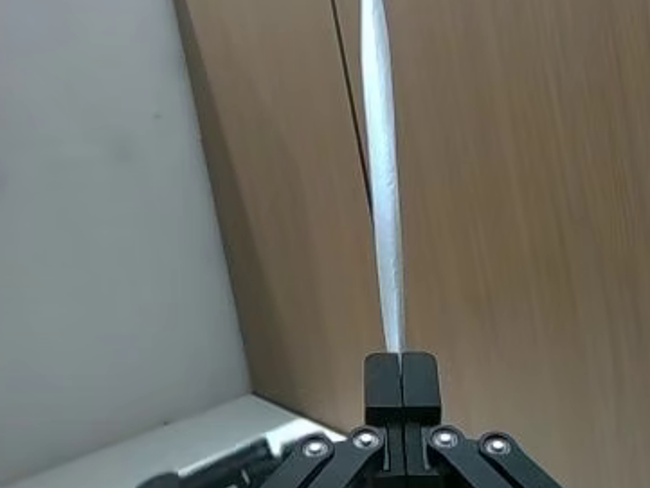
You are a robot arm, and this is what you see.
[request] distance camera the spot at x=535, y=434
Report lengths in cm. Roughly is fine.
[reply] Roughly 51cm.
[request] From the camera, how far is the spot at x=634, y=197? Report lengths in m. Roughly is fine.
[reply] It's about 0.39m away.
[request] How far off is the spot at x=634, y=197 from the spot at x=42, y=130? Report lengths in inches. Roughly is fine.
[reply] 26in or so.
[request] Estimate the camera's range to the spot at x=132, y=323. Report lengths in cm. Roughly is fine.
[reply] It's 87cm away.
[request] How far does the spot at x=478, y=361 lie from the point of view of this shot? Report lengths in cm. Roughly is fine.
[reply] 55cm.
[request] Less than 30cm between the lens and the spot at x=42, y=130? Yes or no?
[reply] no
